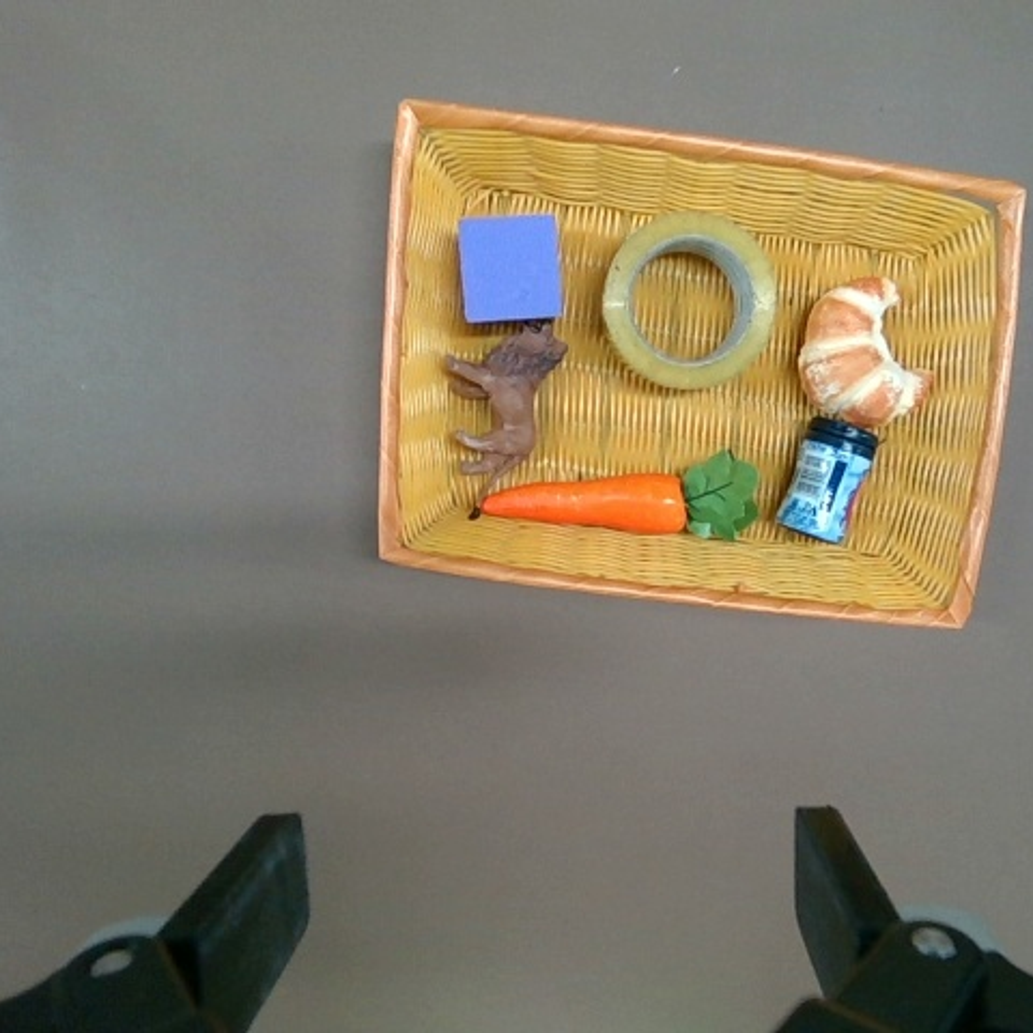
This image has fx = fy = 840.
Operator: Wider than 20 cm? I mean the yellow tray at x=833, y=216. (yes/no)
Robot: Yes
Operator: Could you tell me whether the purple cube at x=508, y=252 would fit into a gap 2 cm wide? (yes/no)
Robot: No
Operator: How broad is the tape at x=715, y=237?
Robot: 10.8 cm
